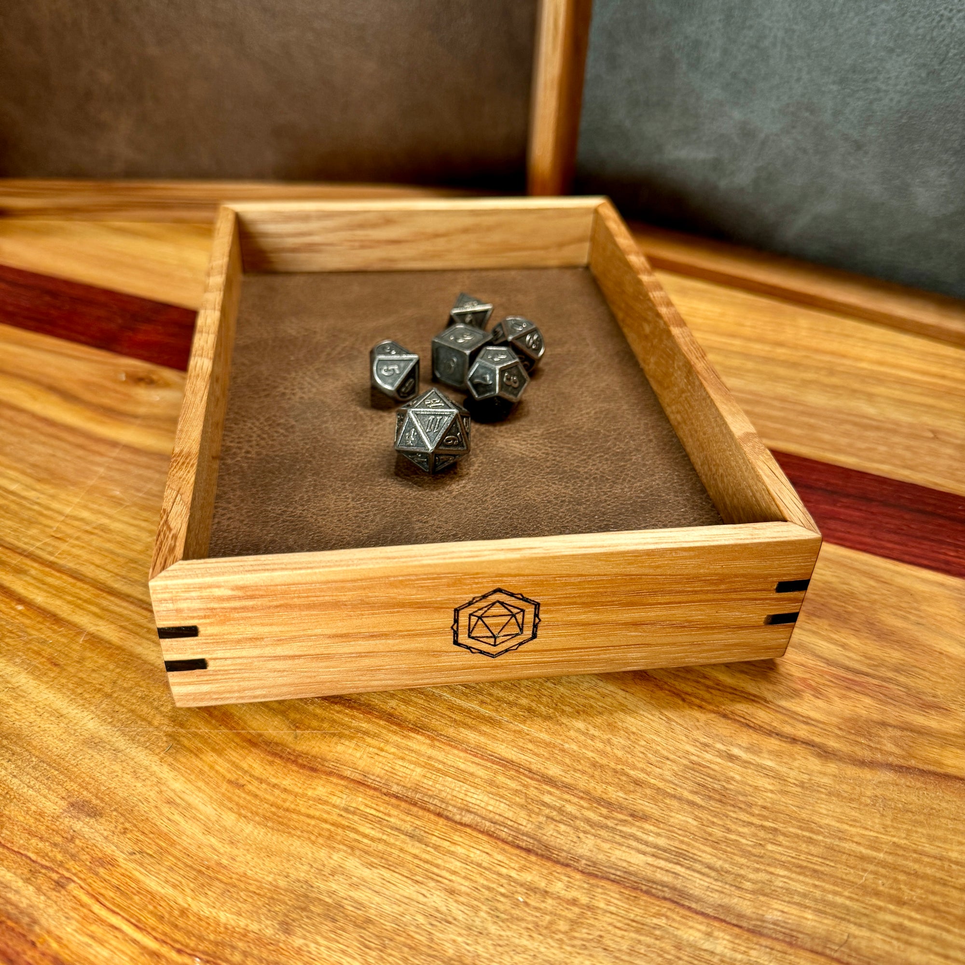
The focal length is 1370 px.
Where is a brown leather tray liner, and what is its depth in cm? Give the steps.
Position in the image: (510, 465)
Edge pixels: (228, 411), (676, 438)
Apparent span = √((676 - 228)² + (438 - 411)²) = 449 px
Actual span ≈ 12.5 cm
Distance from the camera = focal length × actual span / apparent span = 1370 × 12.5 / 449 = 38.1 cm
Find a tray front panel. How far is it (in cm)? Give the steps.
Position in the image: (479, 610)
Edge pixels: (166, 643), (803, 585)
Apparent span = √((803 - 166)² + (643 - 585)²) = 640 px
Actual span ≈ 14.7 cm
Distance from the camera = focal length × actual span / apparent span = 1370 × 14.7 / 640 = 31.5 cm
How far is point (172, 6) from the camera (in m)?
0.500
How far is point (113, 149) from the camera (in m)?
0.535
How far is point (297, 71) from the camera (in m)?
0.516
